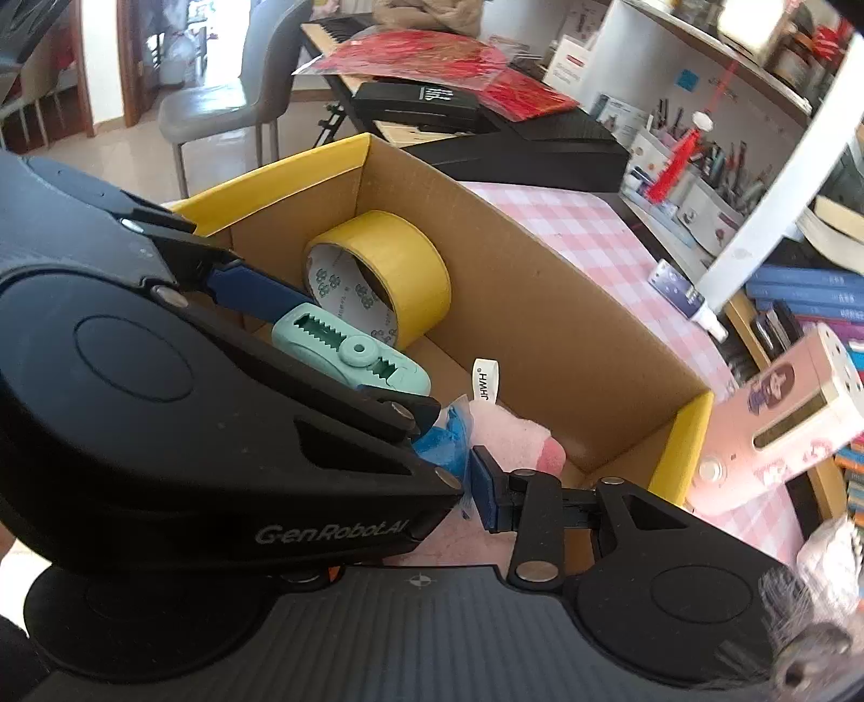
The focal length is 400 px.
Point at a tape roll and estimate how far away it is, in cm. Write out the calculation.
Location: (409, 271)
Endpoints: (337, 226), (424, 334)
Size in the image = √((424 − 337)² + (334 − 226)²) = 139 px
Physical size ≈ 7.8 cm
Depth = focal length × physical size / size in the image = 400 × 7.8 / 139 = 22.4 cm
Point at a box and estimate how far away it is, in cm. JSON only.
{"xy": [583, 369], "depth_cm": 19.8}
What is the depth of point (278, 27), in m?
0.819
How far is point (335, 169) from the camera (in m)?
0.203
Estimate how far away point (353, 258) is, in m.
0.271
